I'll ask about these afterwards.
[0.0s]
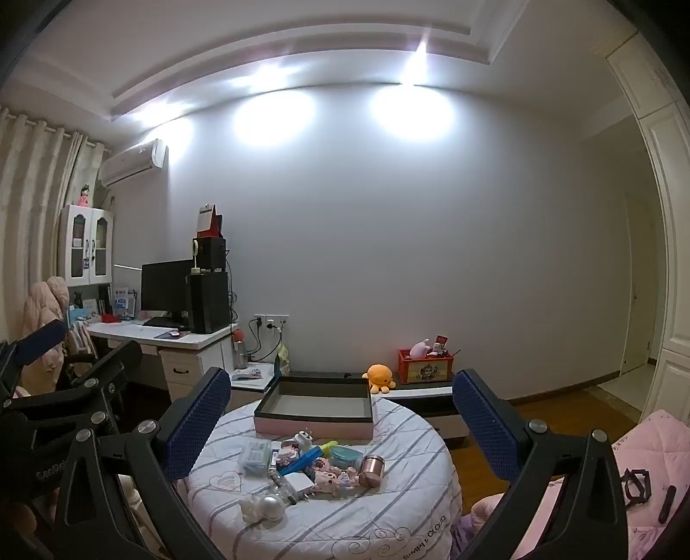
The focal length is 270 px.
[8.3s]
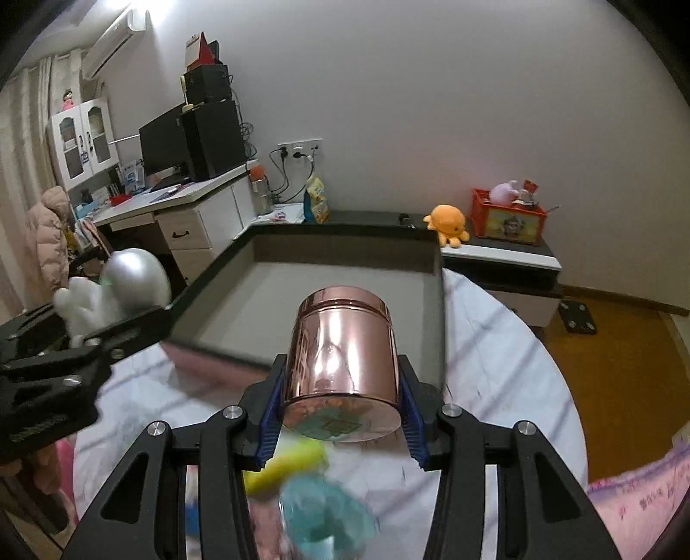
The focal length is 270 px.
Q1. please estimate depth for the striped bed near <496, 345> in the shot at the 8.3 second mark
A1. 9.1 inches

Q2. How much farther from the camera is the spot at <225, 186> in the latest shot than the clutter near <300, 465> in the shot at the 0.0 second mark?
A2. 25.5 inches

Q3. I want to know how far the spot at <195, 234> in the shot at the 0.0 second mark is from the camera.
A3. 68.6 inches

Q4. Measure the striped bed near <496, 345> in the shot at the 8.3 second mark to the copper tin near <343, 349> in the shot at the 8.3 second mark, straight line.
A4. 8.5 inches

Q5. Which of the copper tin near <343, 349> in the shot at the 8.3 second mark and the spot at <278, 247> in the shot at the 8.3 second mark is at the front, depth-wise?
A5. the copper tin near <343, 349> in the shot at the 8.3 second mark

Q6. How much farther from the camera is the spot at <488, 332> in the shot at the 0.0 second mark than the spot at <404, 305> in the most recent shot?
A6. 54.4 inches

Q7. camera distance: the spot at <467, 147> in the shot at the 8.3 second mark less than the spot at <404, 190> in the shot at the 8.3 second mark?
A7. yes

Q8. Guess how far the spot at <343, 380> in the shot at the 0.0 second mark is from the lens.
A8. 30.3 inches

